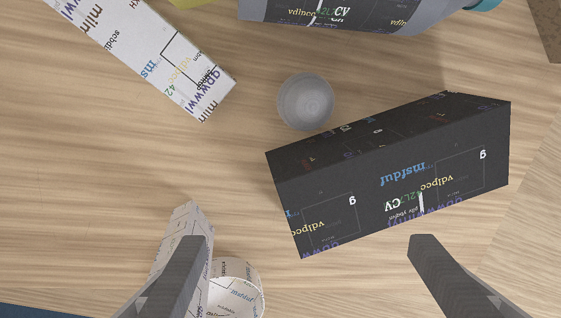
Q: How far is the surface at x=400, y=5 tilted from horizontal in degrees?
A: 39
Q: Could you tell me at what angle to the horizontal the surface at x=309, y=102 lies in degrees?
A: 10
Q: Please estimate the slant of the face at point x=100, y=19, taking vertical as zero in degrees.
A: 90
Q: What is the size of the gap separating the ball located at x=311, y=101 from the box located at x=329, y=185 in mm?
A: 13
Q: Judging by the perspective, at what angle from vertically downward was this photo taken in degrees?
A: 23
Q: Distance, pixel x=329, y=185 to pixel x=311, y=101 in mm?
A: 57
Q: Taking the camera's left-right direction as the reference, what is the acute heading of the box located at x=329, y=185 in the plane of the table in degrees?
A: 17
